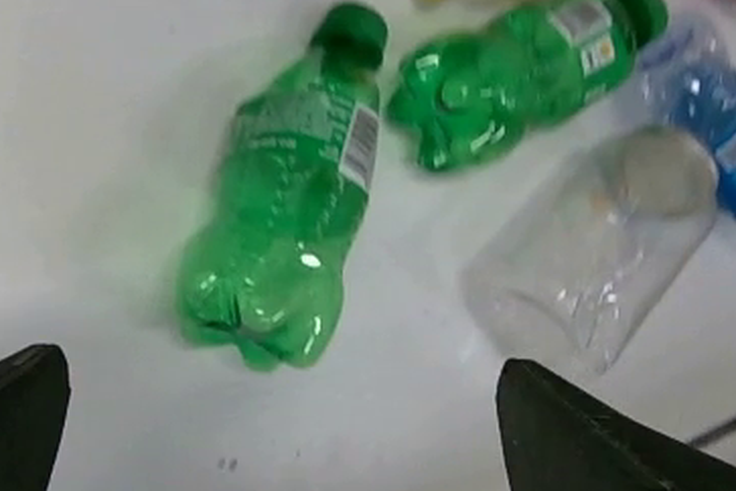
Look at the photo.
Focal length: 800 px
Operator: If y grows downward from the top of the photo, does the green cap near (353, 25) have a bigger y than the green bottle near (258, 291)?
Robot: no
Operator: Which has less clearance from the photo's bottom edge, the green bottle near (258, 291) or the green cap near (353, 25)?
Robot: the green bottle
